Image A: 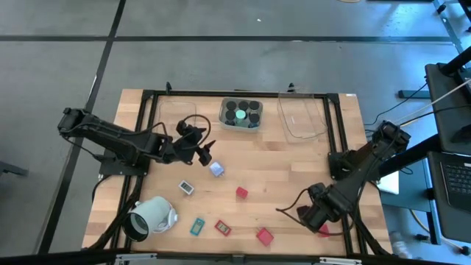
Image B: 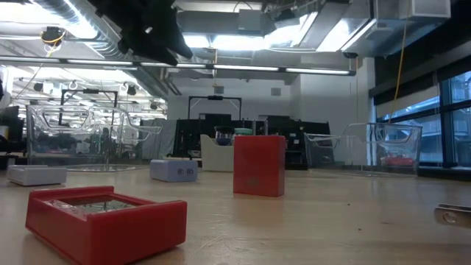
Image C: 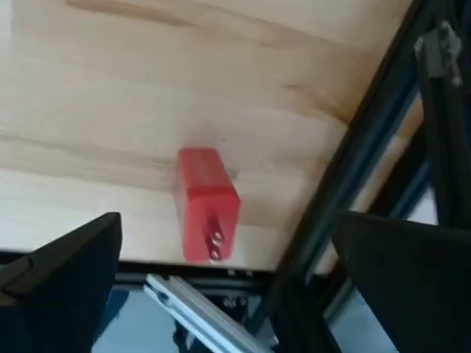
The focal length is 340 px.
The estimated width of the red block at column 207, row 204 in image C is 2.9 cm.
